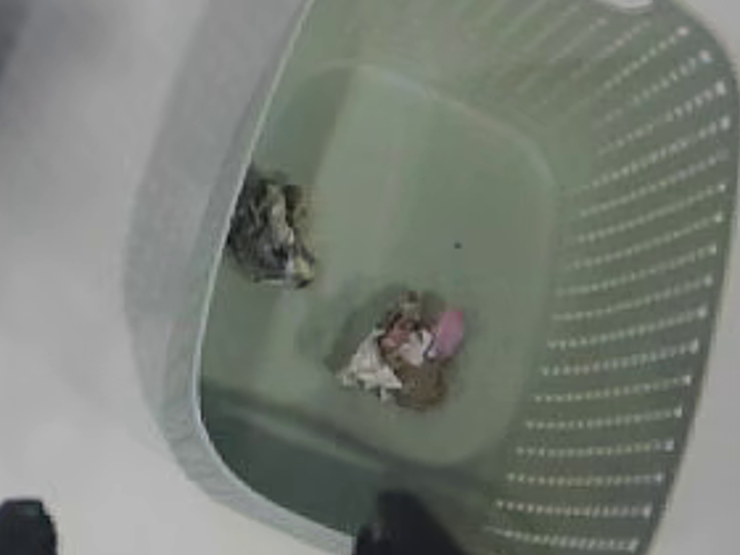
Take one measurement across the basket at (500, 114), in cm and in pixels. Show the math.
Physical size ≈ 16.3 cm
Edge pixels: (226, 171), (715, 309)
Apparent size = sqrt((715 - 226)^2 + (309 - 171)^2) = 508 px
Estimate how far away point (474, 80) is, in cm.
49.0
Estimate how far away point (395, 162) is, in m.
0.487
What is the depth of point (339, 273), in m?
0.470
